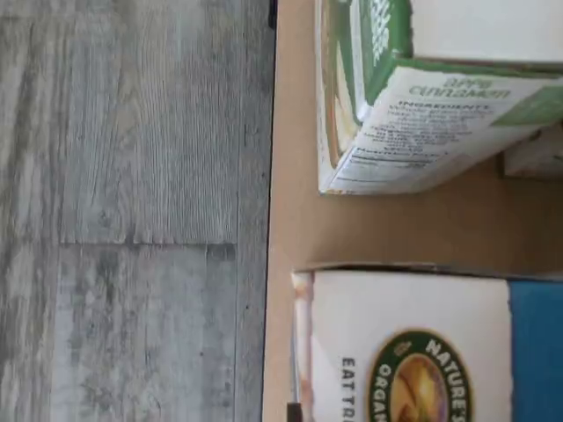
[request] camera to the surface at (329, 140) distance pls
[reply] The surface at (329, 140) sits about 242 millimeters away.
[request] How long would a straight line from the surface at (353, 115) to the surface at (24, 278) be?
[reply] Close to 318 millimeters.
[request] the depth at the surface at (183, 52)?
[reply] Approximately 414 millimeters.
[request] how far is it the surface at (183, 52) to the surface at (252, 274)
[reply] My estimate is 181 millimeters.
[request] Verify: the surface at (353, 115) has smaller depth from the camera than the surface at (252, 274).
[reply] yes
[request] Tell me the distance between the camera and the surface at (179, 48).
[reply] Somewhere near 414 millimeters.
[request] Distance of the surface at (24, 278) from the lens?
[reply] The camera is 395 millimeters from the surface at (24, 278).
